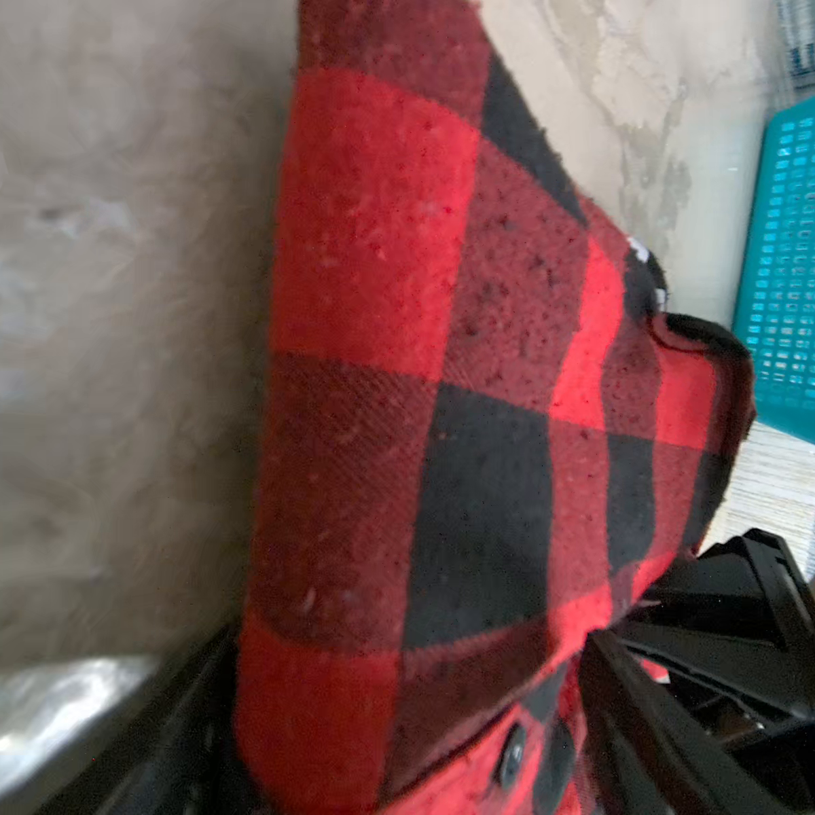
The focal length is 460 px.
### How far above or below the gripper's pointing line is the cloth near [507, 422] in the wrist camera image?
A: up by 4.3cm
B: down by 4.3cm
A

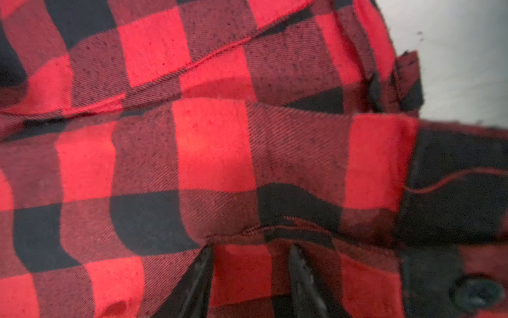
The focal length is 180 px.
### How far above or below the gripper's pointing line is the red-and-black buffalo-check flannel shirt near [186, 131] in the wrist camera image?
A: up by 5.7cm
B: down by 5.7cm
A

